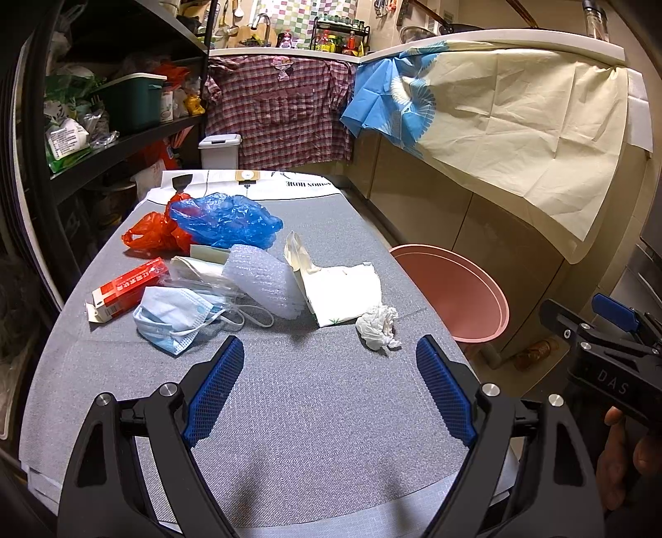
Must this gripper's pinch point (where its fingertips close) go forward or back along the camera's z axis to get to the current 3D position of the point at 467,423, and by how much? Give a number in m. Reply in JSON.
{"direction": "back", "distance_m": 0.071}

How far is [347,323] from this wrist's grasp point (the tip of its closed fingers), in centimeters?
13.2

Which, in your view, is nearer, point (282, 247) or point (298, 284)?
point (298, 284)

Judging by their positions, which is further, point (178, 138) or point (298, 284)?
point (178, 138)

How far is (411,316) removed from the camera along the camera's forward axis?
0.867ft

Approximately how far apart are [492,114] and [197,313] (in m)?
0.644

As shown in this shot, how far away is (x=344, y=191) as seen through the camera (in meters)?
1.494

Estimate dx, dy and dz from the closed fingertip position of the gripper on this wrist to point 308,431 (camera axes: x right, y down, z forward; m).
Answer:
(-0.017, 0.087, 0.033)

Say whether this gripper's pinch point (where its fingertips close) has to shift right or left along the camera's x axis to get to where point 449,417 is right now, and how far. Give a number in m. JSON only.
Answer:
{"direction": "right", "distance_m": 0.042}

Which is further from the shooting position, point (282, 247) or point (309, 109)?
point (309, 109)

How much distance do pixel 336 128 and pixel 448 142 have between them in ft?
2.867

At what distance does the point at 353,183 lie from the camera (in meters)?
1.323

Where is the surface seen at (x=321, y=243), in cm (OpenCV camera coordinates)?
(-1.5, -3.9, 37.7)

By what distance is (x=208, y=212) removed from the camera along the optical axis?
0.815 ft

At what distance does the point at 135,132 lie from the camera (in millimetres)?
440

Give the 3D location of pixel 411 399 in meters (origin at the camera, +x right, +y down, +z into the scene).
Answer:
(0.070, 0.113, 0.194)

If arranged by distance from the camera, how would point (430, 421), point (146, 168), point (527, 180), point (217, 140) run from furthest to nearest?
1. point (217, 140)
2. point (146, 168)
3. point (527, 180)
4. point (430, 421)

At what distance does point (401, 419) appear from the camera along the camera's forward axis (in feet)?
0.583

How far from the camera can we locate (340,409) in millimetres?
182

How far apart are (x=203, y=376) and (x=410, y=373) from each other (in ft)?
0.626

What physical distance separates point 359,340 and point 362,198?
1205 millimetres

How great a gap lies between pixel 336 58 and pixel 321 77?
145mm

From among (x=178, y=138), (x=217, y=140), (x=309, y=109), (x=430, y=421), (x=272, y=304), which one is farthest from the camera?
(x=309, y=109)

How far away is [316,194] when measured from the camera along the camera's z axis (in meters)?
0.529

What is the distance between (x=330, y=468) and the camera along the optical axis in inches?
5.54

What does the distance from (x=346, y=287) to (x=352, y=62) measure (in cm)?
135.5

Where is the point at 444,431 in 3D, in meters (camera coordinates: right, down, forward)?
(0.095, 0.136, 0.167)
